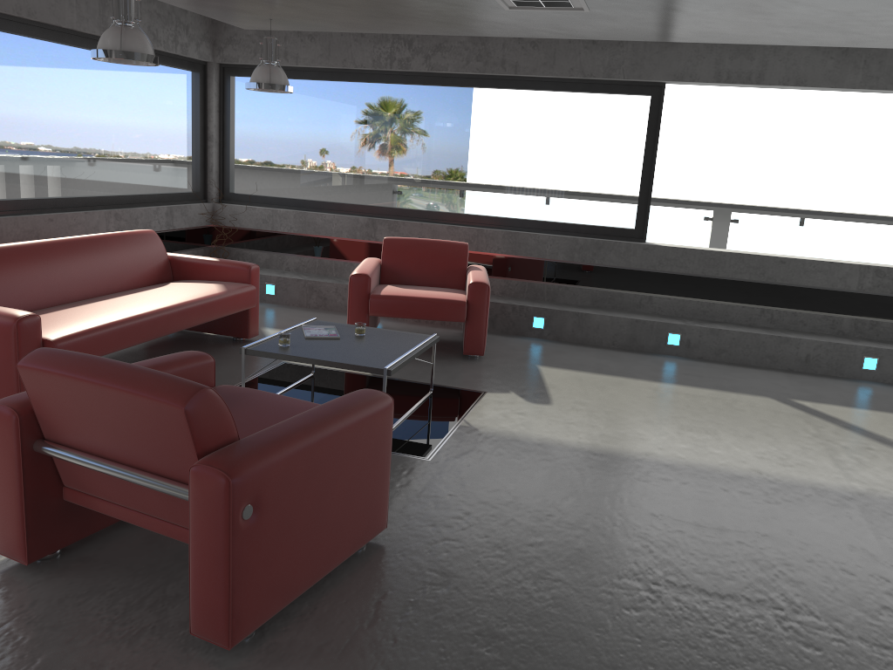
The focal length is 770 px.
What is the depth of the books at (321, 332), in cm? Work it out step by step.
Endpoints: (302, 332), (338, 332)
Real span ≈ 24.2 cm
Span in pixels = 338 - 302 = 36 px
Depth = focal length × real span / span in pixels = 770 × 24.2 / 36 = 517.6 cm
